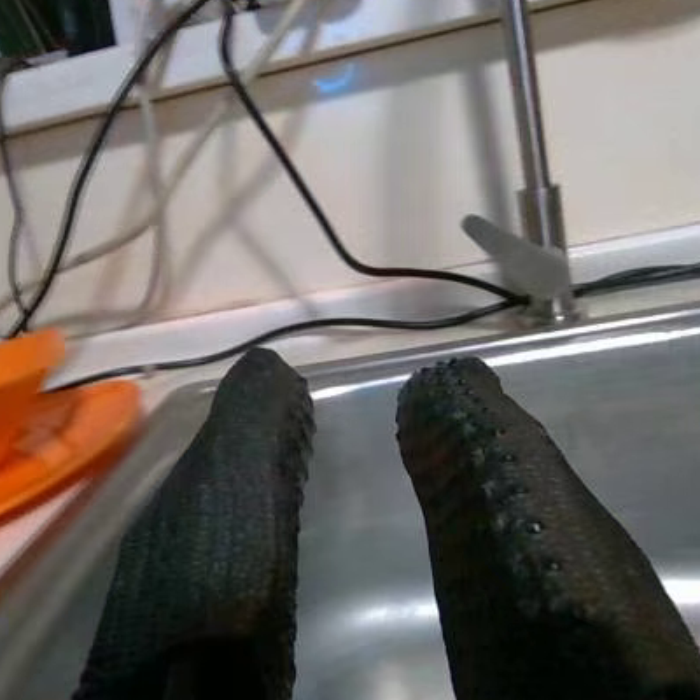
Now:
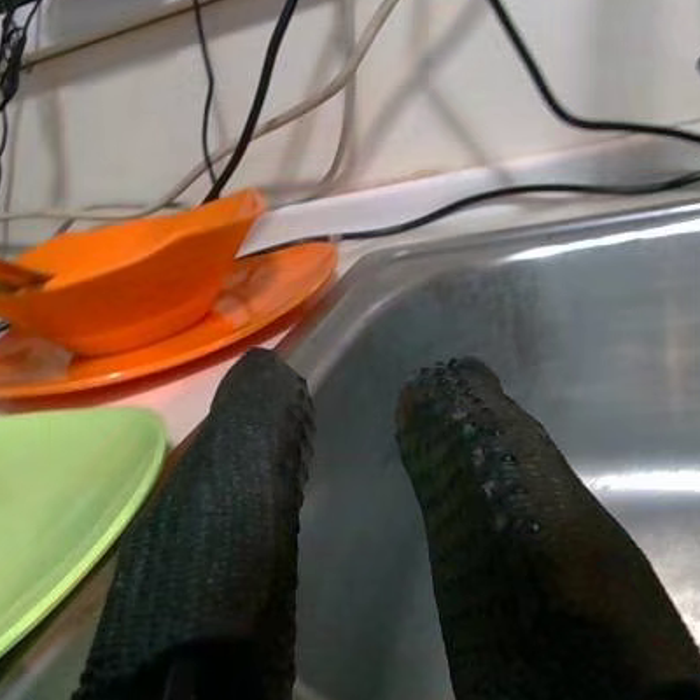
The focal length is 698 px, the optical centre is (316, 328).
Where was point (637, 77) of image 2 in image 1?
[424, 223]
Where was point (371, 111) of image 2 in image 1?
[184, 244]
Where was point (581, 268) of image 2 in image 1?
[376, 405]
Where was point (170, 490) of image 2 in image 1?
on the gripper
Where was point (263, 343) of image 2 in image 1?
[53, 503]
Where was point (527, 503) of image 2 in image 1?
on the gripper
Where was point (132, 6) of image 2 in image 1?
out of view
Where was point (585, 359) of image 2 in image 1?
[384, 491]
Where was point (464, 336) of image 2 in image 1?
hidden
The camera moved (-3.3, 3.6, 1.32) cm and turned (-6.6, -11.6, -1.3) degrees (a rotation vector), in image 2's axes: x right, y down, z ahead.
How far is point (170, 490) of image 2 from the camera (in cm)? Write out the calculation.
In image 1: it moves with the camera, so can't triangulate
Estimated depth ≈ 6.9 cm
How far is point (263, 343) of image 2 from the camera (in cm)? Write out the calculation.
In image 1: (53, 503)
Lens distortion: small
With the camera's turn undone = (53, 503) rotated by (6.6, 11.6, 1.3) degrees = (206, 409)
Shift in y = 409 - 343 = 66 px
Pixels from centre = 409 - 328 = 81 px
Depth = (focal length · move down - pixels from centre · move ahead) / shift = (698 · 3.6 - 81 · 1.32) / 66 = (2512.8 - 106.92) / 66 = 2405.88 / 66 = 36.5 cm
